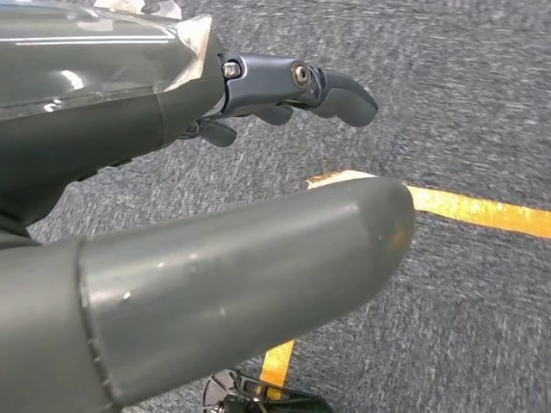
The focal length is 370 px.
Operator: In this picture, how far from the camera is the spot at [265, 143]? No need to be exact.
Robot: 441 millimetres
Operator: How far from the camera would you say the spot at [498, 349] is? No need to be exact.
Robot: 360 millimetres
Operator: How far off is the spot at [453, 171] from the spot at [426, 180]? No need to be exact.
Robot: 30 millimetres
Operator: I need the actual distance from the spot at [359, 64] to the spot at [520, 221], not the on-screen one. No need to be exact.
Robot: 251 millimetres
